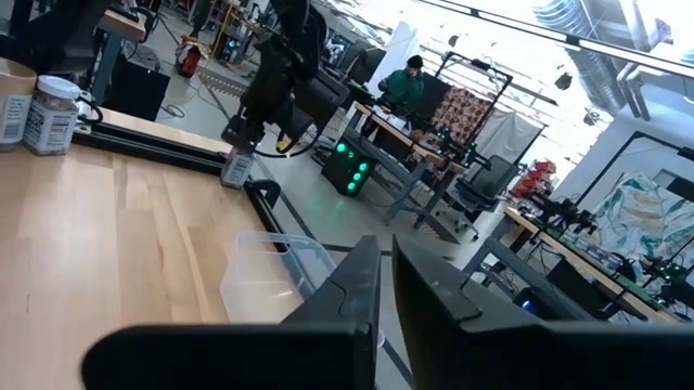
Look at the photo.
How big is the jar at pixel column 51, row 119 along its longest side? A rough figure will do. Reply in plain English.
I'd say 11 cm.

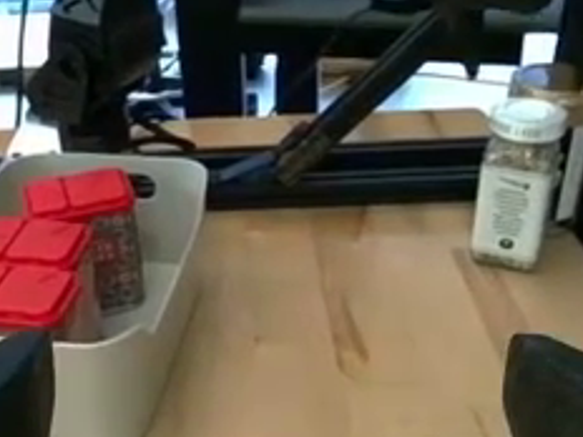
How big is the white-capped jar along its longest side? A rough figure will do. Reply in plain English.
I'd say 11 cm.

